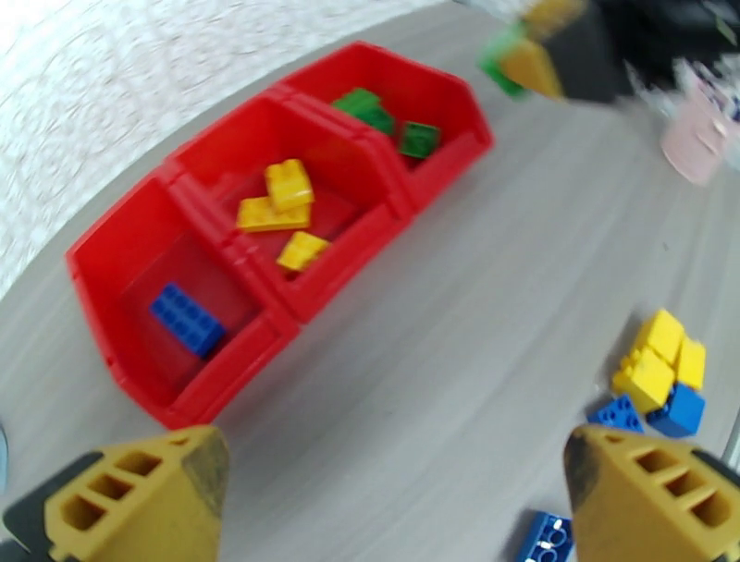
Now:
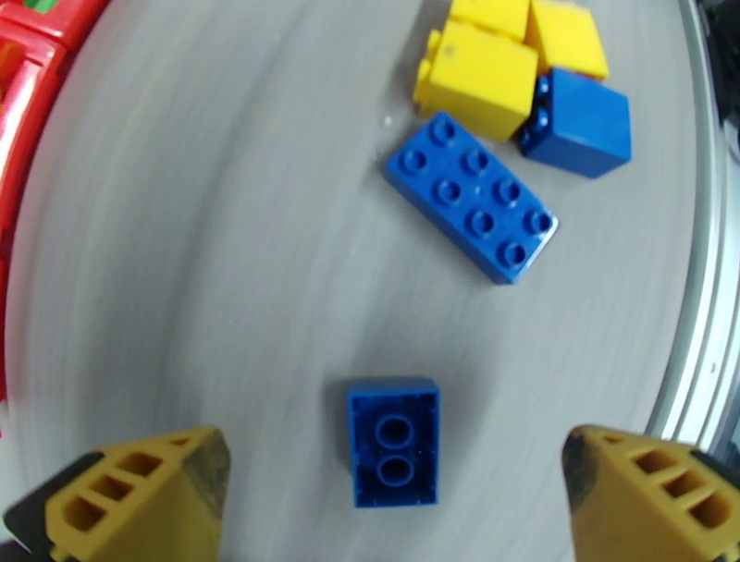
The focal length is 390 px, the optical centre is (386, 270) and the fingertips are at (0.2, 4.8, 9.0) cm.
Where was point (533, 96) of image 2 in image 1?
[667, 396]
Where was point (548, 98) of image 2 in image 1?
[671, 397]
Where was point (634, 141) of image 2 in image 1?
[700, 425]
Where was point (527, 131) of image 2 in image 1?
[655, 412]
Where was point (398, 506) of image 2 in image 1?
out of view
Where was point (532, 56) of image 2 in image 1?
[671, 374]
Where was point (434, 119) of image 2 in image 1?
[622, 397]
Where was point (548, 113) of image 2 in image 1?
[669, 405]
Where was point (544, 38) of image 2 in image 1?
[680, 364]
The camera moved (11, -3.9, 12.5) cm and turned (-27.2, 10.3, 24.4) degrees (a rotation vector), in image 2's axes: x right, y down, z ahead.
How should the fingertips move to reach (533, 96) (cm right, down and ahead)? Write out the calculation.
Match in image 1: (667, 396)
Lens distortion: too large to triangulate
Depth by eye ≈ 13.3 cm
Right of the camera ≈ 5.8 cm
Down from the camera ≈ -6.8 cm
From the fingertips = (right, down, depth) − fingertips = (5.8, -6.8, 13.3) − (0.2, 4.8, 9.0) = (5.6, -11.6, 4.3) cm
Between the fingers? no
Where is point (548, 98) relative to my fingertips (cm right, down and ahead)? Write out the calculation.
Match in image 1: (671, 397)
Lens distortion: too large to triangulate
Depth by eye ≈ 12.8 cm
Right of the camera ≈ 6.2 cm
Down from the camera ≈ -6.6 cm
From the fingertips = (right, down, depth) − fingertips = (6.2, -6.6, 12.8) − (0.2, 4.8, 9.0) = (6.0, -11.4, 3.8) cm
Between the fingers? no
